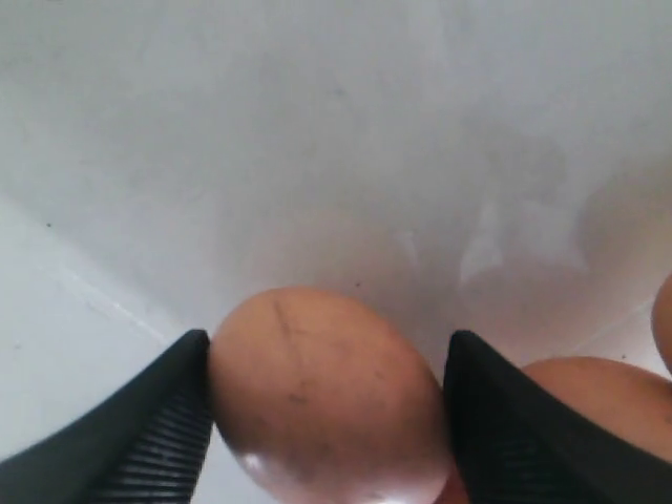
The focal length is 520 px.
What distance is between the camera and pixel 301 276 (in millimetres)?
135

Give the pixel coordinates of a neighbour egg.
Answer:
(578, 404)

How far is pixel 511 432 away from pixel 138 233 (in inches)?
3.68

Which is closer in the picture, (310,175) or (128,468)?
(128,468)

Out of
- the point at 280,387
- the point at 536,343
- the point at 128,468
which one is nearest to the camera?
the point at 128,468

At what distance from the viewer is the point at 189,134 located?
117 mm

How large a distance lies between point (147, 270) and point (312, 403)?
5.9 cm

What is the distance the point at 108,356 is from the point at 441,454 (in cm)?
9.3

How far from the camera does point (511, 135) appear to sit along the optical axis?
118mm

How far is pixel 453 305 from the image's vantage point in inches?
5.48

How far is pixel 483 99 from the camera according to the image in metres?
0.114

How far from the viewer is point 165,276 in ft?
0.443

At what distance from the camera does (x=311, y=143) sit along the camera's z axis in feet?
0.389

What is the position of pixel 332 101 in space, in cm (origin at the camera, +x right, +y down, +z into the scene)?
(-0.1, -3.0, 11.4)

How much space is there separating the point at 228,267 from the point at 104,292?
0.033 meters

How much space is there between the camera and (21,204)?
0.125 metres

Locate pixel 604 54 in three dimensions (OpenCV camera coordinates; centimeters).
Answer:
(5.5, -3.8, 11.0)

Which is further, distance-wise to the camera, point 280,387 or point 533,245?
point 533,245
